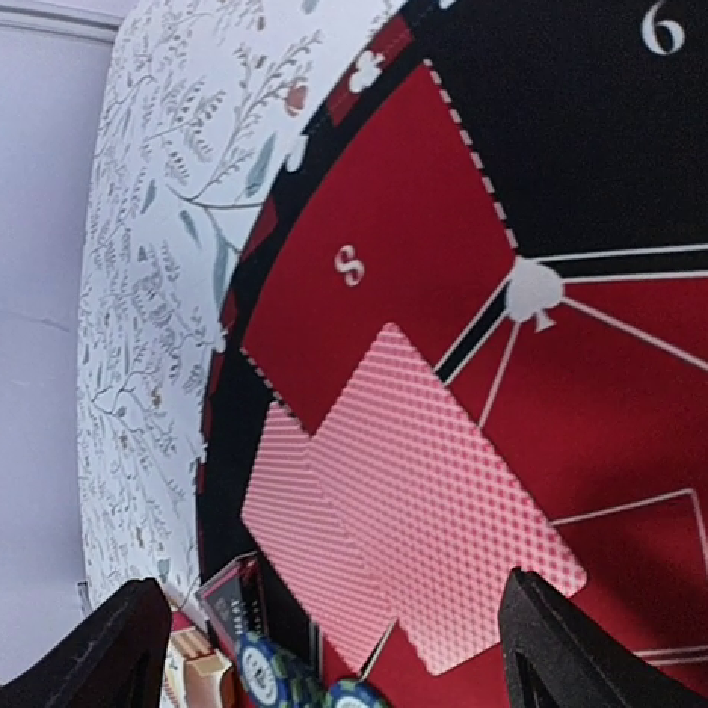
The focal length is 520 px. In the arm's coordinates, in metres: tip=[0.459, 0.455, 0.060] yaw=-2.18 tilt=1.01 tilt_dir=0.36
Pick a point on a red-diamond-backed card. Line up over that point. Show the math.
Red-diamond-backed card: at (440, 518)
Going straight down, the gripper lands at: (472, 550)
Offset right in the image ≈ -0.011 m
Offset up in the image ≈ 0.007 m
Image right, in the arm's axes = (cos(yaw), sin(yaw)) = (cos(-2.18), sin(-2.18)) = (-0.572, -0.820)
Image up, in the arm's axes = (-sin(yaw), cos(yaw)) = (0.820, -0.572)
Move = offset right · image right + offset up · image up = -0.011 · (-0.572, -0.820) + 0.007 · (0.820, -0.572) = (0.012, 0.005) m
Target = tip + move = (0.459, 0.455) + (0.012, 0.005) = (0.471, 0.460) m
Length of the move = √(0.012² + 0.005²) = 0.013 m
Already lined up (within 0.02 m)? 0.013 < 0.02, so yes
